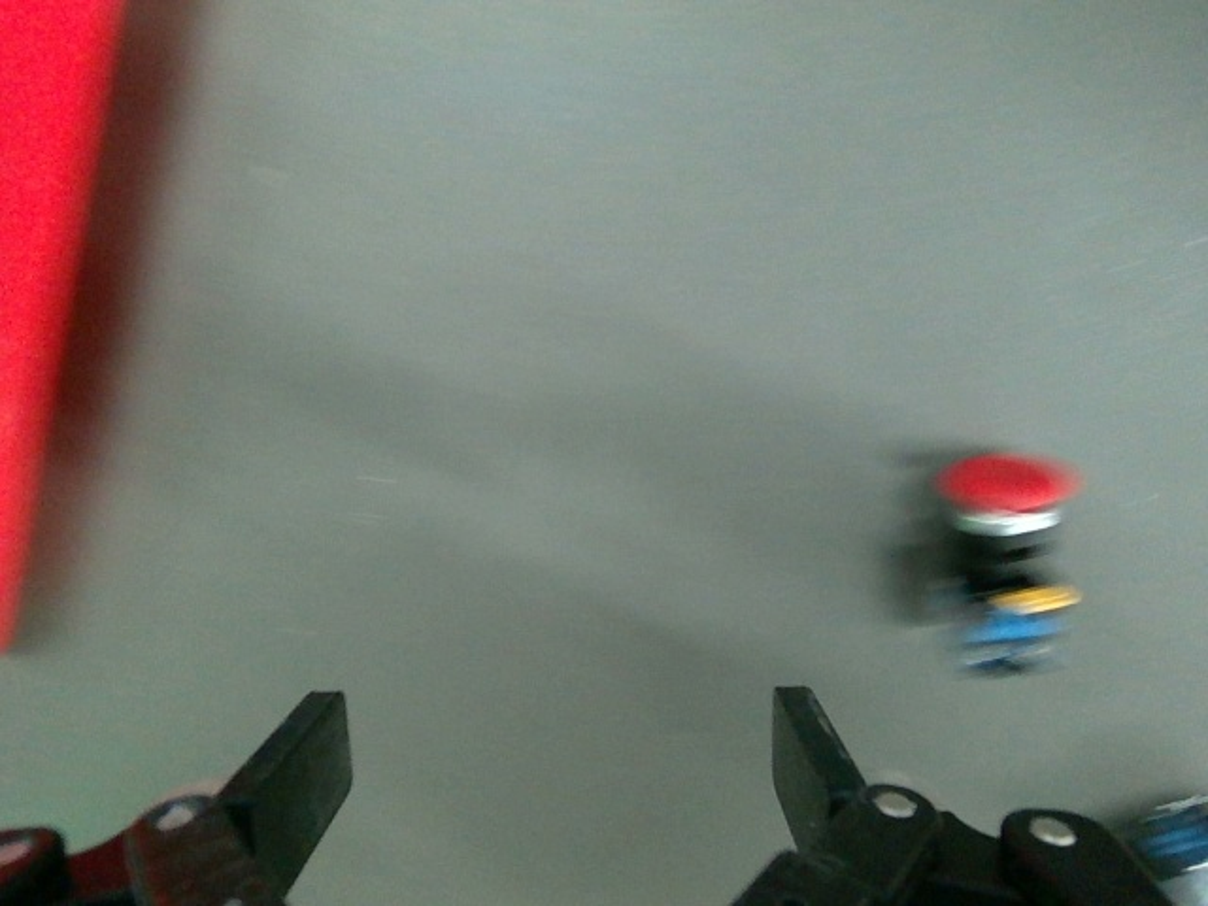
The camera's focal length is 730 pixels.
Operator: what depth is the red-capped button at
Robot: In this image, the depth of the red-capped button is roughly 26.2 centimetres.
Operator: What's the physical length of the red-capped button?
Robot: The physical length of the red-capped button comes to roughly 5.4 centimetres.
